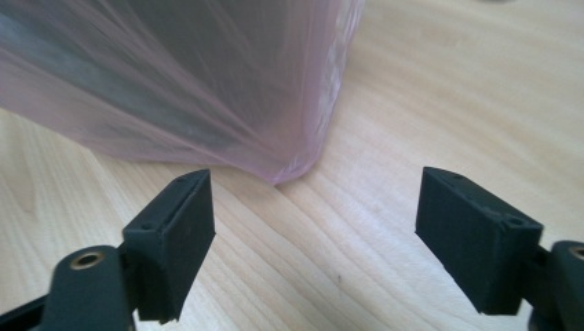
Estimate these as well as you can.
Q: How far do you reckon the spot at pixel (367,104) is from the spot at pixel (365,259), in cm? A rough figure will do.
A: roughly 11 centimetres
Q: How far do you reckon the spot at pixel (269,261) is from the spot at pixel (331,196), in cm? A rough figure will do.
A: roughly 5 centimetres
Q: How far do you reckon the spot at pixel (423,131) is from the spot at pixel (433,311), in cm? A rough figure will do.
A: roughly 10 centimetres
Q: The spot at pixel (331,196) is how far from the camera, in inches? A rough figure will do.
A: roughly 7 inches
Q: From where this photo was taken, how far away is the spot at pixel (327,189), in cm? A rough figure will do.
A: roughly 17 centimetres
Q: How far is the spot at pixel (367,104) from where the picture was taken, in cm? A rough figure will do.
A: roughly 20 centimetres
